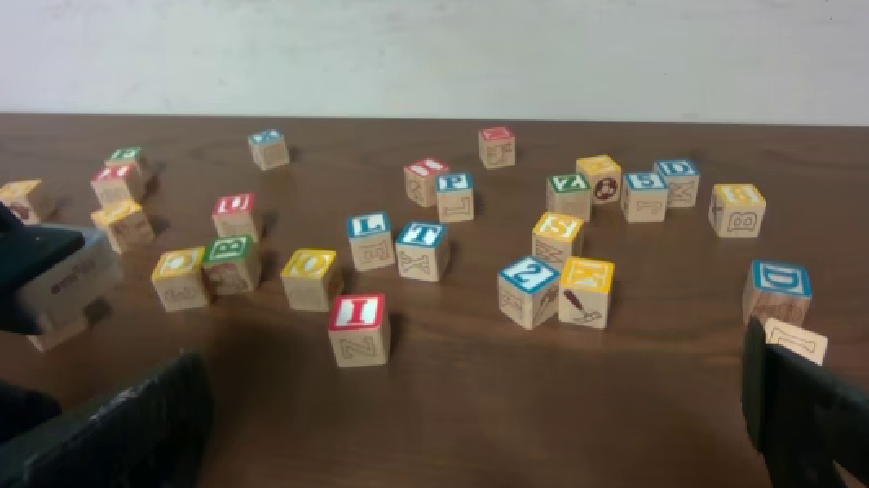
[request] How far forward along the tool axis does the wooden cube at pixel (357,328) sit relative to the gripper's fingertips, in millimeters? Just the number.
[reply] 171
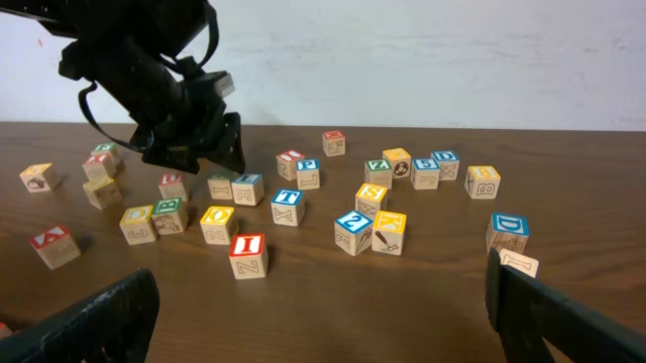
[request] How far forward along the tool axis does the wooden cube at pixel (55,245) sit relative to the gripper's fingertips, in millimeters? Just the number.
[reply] 198
